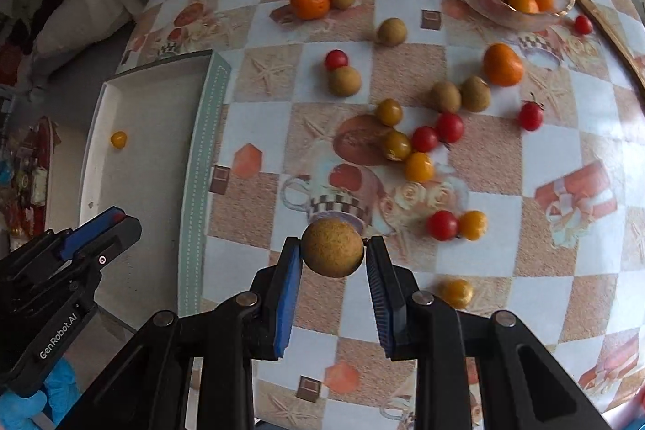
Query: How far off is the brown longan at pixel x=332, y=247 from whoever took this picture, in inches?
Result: The brown longan at pixel x=332, y=247 sits about 4.1 in away.
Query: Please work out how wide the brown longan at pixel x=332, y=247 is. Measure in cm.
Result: Probably around 2.5 cm.
